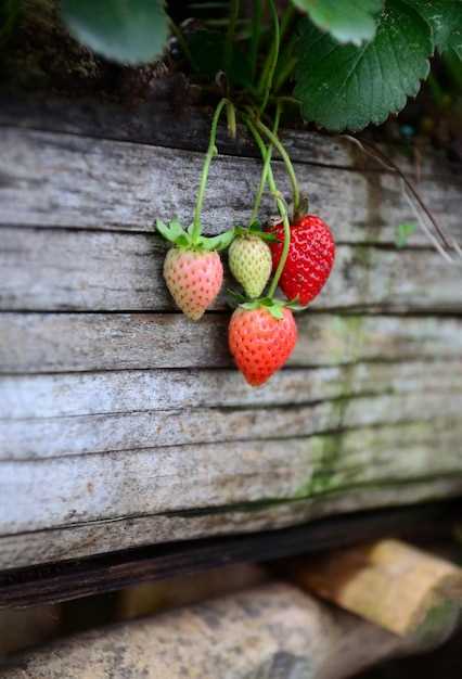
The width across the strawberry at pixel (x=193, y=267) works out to 0.023 metres.
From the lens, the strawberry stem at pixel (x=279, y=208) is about 0.468 metres away.
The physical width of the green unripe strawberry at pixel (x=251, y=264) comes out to 0.017 metres.
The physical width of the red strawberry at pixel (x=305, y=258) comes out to 0.026 metres.
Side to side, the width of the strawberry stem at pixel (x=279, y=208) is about 0.003 metres.
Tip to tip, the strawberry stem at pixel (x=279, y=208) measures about 0.075 metres.
